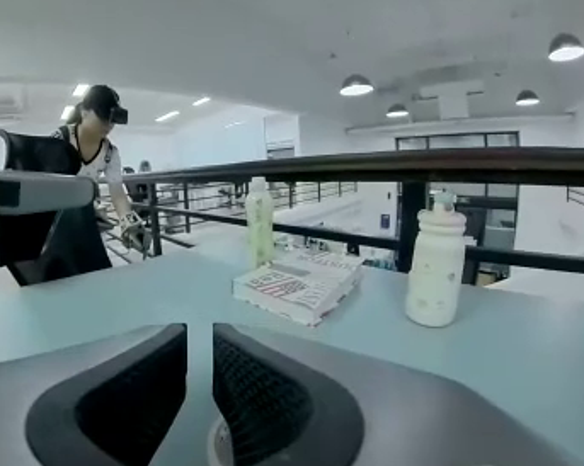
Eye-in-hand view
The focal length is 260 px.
How far into the scene is pixel (268, 198), counting from the camera?
[a] 1.07 metres
[b] 0.58 metres
b
How far into the scene is pixel (80, 2), counting from the camera?
[a] 1.48 metres
[b] 2.33 metres
a
How far into the scene is pixel (404, 361), counting from the camera?
[a] 0.16 metres
[b] 0.34 metres
[c] 0.74 metres
b
How far into the scene is pixel (155, 196), counting from the camera?
[a] 0.78 metres
[b] 0.40 metres
[c] 1.51 metres
[d] 2.92 metres
c
How far into the scene is pixel (366, 223), counting from the camera?
[a] 21.90 metres
[b] 8.34 metres
[c] 13.51 metres
b
How far into the scene is pixel (143, 72), counting from the camera?
[a] 5.03 metres
[b] 1.18 metres
[c] 0.57 metres
[d] 2.44 metres
d
Report the depth value at pixel (370, 62).
[a] 2.72 metres
[b] 5.00 metres
b
